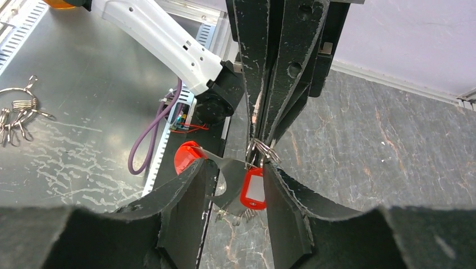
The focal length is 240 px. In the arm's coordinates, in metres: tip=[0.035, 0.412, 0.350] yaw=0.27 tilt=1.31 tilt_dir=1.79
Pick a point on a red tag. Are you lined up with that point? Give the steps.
Red tag: at (252, 197)
Spot straight below the gripper: (224, 177)
Offset right in the image ≈ 0.018 m
Offset up in the image ≈ -0.016 m
Image right, in the arm's axes = (cos(yaw), sin(yaw)) = (cos(0.27), sin(0.27)) = (0.964, 0.267)
Image up, in the arm's axes = (-sin(yaw), cos(yaw)) = (-0.267, 0.964)
Move = offset right * image right + offset up * image up = 0.018 * (0.964, 0.267) + (-0.016) * (-0.267, 0.964) = (0.022, -0.011) m
New position = tip + move = (0.035, 0.412) + (0.022, -0.011) = (0.057, 0.401) m
Length of the move = sqrt(0.022^2 + (-0.011)^2) = 0.025 m
Lined up (within 0.02 m)? 0.025 >= 0.02, so no
